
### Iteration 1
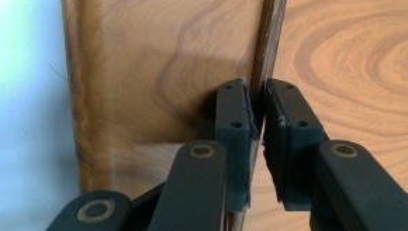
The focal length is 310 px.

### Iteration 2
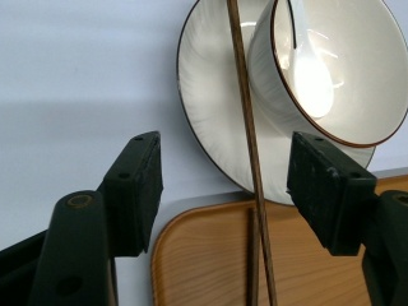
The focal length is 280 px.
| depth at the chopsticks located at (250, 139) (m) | 0.189 |
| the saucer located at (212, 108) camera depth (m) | 0.200 |
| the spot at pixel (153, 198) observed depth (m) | 0.093 |
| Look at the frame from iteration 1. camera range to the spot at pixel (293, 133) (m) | 0.072 |
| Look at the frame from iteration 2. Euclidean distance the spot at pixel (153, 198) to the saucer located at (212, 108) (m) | 0.119 |
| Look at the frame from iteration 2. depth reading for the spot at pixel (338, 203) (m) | 0.078 |
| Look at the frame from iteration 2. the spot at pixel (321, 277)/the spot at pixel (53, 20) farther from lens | spot at pixel (321, 277) |
